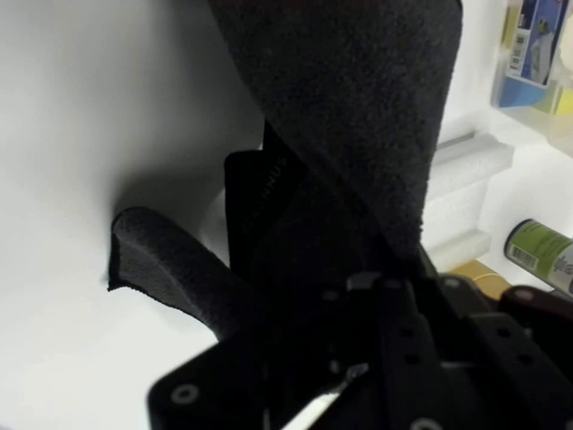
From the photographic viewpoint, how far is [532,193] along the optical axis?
1.517ft

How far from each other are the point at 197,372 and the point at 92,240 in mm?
202

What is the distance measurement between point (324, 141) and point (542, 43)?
0.243 meters

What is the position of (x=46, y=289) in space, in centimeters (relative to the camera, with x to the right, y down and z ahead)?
(-14.3, 4.5, 27.1)

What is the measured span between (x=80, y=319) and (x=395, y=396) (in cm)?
26.4

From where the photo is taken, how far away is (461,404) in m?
0.082

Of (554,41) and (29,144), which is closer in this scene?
(29,144)

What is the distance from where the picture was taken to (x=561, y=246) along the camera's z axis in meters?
0.431

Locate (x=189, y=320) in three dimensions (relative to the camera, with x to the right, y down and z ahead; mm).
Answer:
(-71, 78, 327)

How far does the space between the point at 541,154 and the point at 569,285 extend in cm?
13.4

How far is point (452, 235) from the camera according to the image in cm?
42.3

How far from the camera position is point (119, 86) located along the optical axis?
23.8 centimetres

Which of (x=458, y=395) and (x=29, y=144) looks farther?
(x=29, y=144)

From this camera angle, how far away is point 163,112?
253 mm

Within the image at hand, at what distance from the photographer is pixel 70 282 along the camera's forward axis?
0.902 ft

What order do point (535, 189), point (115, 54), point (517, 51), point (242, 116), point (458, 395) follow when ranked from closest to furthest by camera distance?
point (458, 395)
point (115, 54)
point (242, 116)
point (517, 51)
point (535, 189)

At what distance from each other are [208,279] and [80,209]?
10.3 cm

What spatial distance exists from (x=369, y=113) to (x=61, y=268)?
0.212 meters

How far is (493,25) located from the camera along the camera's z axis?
1.078 feet

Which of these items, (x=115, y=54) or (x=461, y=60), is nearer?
(x=115, y=54)

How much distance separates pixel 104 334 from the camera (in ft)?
0.989

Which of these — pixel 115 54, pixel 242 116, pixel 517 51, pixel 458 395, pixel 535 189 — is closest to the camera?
pixel 458 395

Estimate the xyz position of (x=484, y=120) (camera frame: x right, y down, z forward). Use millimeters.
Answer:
(173, -83, 373)
